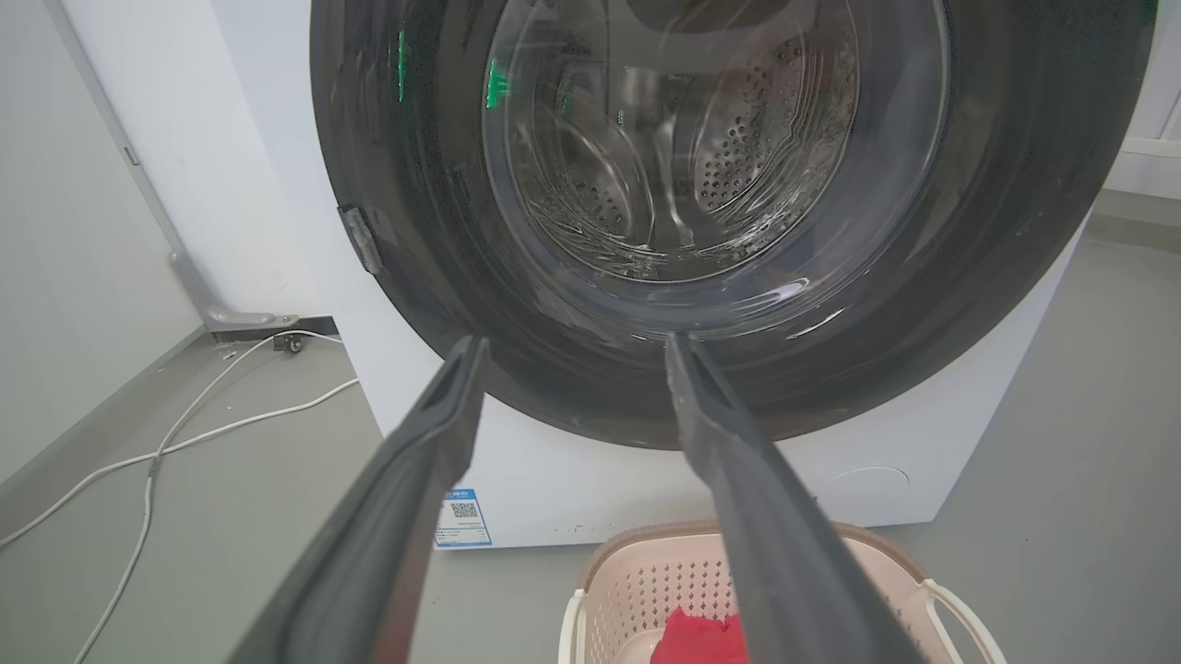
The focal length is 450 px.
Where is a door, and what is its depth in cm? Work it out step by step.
Location: (923, 323)
Edges: (344, 225), (1079, 225)
Span in the image = 1079 - 344 = 735 px
Actual span: about 48.9 cm
Depth = focal length * actual span / span in the image = 450 * 48.9 / 735 = 29.9 cm
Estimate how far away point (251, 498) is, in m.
0.696
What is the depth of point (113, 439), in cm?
82.7
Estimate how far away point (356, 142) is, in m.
0.275
